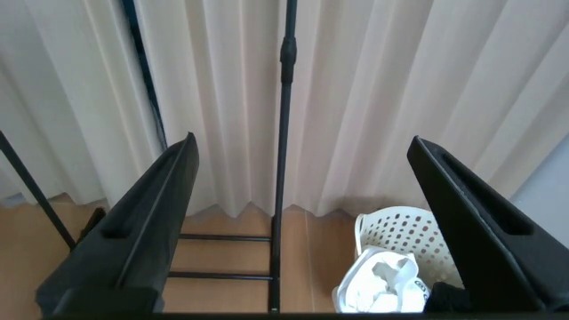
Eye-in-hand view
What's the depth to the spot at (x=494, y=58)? About 0.81m.
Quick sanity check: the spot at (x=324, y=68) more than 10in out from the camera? yep
